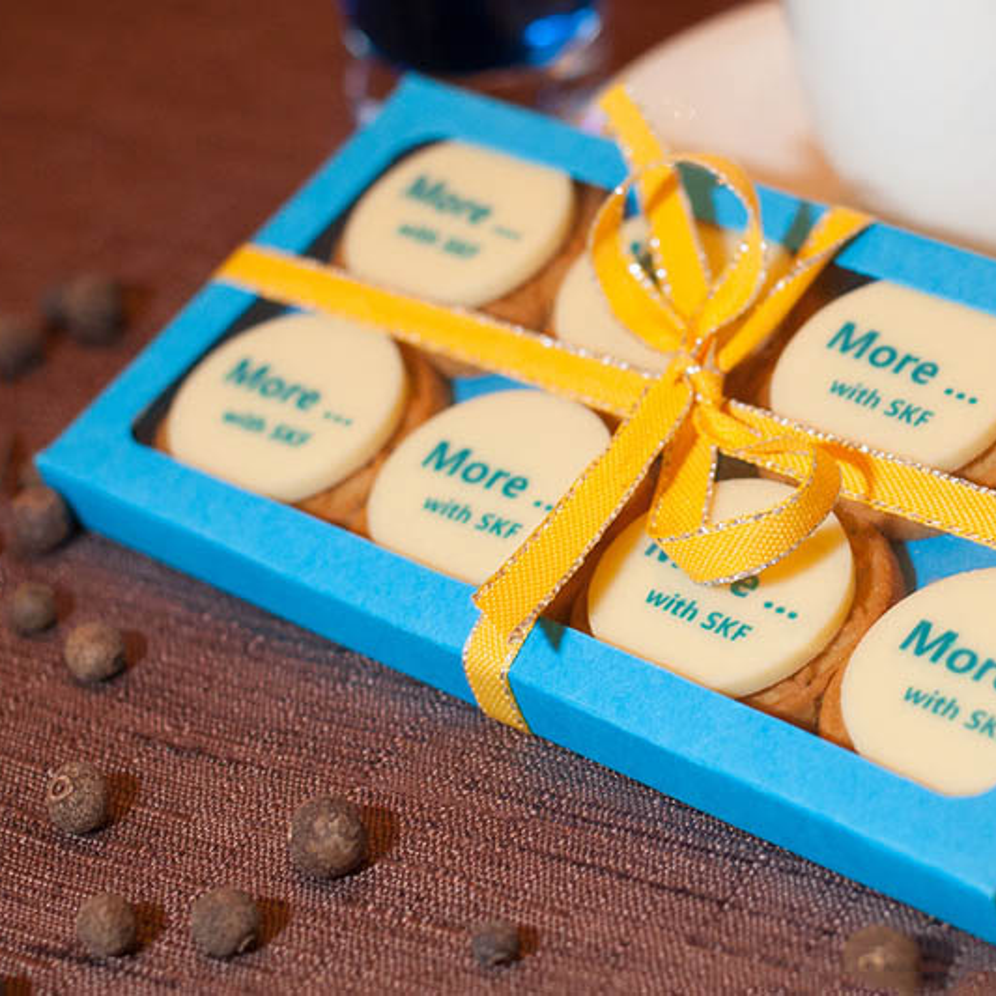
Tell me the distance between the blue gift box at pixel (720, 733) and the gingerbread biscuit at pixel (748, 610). About 0.7 in.
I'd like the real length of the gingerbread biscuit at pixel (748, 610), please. About 1.6 in.
